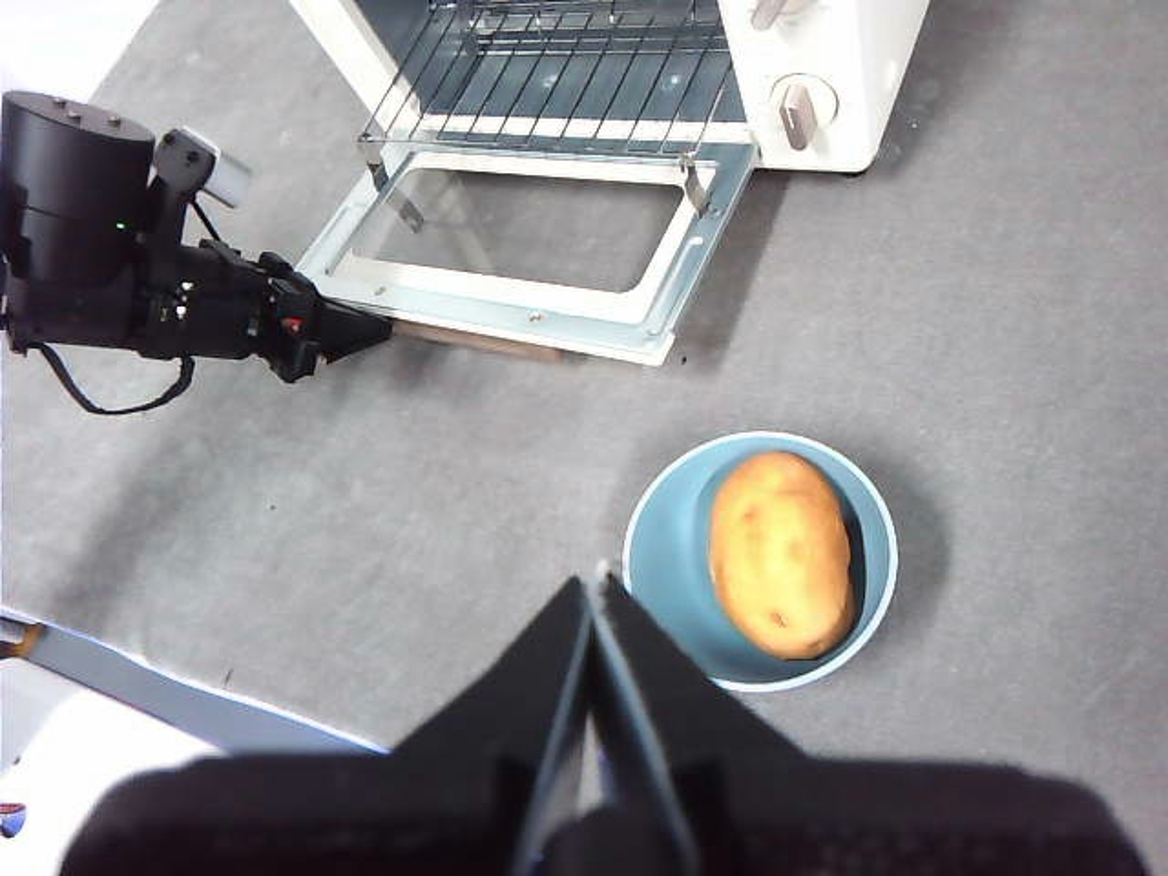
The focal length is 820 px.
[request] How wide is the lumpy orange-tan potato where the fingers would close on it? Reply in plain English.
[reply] 0.06m or so.
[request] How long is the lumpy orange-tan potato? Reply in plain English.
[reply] About 0.09m, I think.
